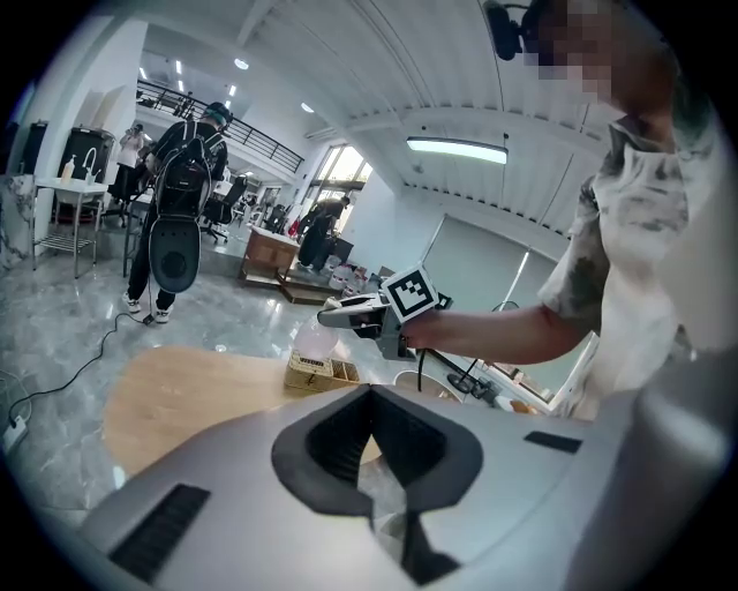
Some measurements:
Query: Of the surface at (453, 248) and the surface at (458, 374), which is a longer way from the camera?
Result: surface at (453, 248)
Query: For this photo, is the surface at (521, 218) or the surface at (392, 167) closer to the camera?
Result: surface at (521, 218)
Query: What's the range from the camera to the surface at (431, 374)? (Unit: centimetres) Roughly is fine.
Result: 238
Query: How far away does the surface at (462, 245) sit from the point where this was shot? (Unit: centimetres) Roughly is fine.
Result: 311
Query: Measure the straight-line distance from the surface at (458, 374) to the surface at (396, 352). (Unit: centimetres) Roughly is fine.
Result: 314
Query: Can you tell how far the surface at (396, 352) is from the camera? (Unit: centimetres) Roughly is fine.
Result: 29
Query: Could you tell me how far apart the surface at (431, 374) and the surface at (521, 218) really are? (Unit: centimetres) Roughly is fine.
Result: 315
